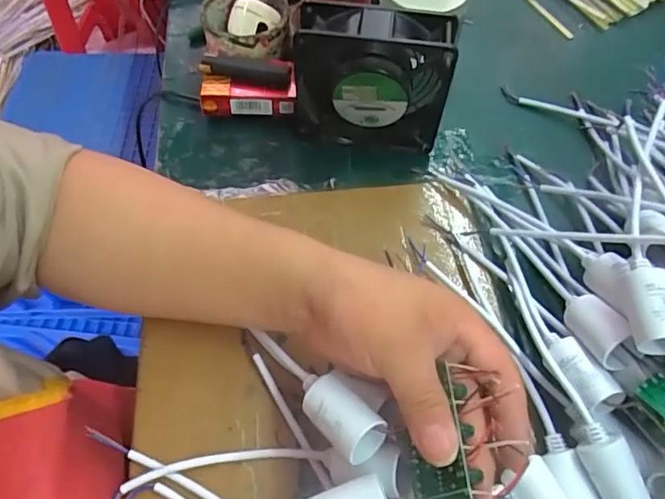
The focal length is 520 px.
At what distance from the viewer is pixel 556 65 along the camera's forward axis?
1.815ft

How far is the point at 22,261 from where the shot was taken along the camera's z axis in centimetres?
32.3

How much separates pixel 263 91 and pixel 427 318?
27.3 cm

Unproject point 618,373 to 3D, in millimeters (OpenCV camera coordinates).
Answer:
(174, 75, 323)

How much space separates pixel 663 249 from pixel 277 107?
313 mm

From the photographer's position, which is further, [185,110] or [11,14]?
[11,14]

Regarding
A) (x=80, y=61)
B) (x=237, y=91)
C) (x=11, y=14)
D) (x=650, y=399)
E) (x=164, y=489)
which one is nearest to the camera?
(x=650, y=399)

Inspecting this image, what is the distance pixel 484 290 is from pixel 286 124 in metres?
0.222

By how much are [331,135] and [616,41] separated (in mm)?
342

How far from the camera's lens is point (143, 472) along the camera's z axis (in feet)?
1.090

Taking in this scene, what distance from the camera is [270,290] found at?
11.89 inches

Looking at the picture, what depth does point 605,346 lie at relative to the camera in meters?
0.316

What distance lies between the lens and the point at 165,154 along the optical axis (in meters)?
0.455

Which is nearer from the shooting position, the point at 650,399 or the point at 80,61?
the point at 650,399

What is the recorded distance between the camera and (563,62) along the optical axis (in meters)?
0.552

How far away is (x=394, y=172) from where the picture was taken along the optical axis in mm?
462

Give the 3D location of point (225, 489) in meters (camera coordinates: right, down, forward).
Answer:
(-0.066, 0.148, 0.334)

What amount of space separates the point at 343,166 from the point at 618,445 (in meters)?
0.294

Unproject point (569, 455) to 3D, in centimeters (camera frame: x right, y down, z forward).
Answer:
(14.2, 12.2, 32.1)

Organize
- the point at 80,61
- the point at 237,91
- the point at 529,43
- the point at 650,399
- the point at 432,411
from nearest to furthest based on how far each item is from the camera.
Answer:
the point at 432,411 → the point at 650,399 → the point at 237,91 → the point at 529,43 → the point at 80,61

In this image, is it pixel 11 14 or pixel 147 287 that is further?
pixel 11 14

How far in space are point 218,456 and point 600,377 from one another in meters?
0.239

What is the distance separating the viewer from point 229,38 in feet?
1.514
